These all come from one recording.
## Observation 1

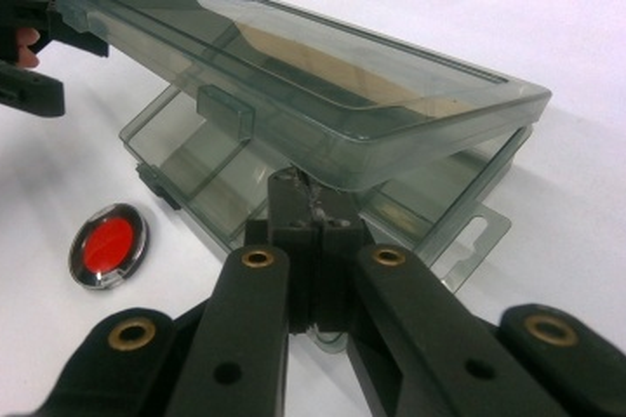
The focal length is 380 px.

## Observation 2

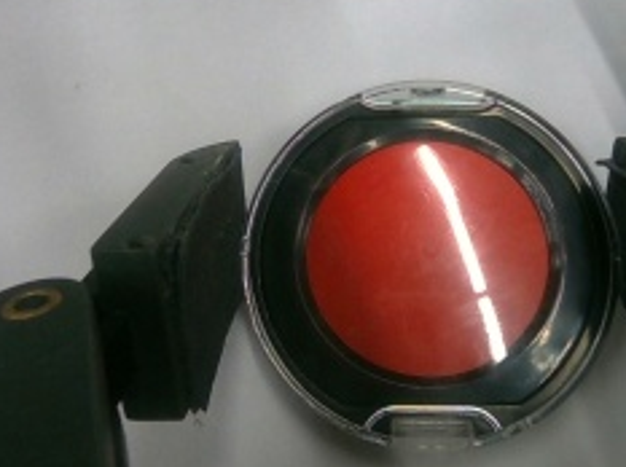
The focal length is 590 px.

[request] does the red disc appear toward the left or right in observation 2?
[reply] Right.
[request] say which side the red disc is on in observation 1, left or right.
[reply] Left.
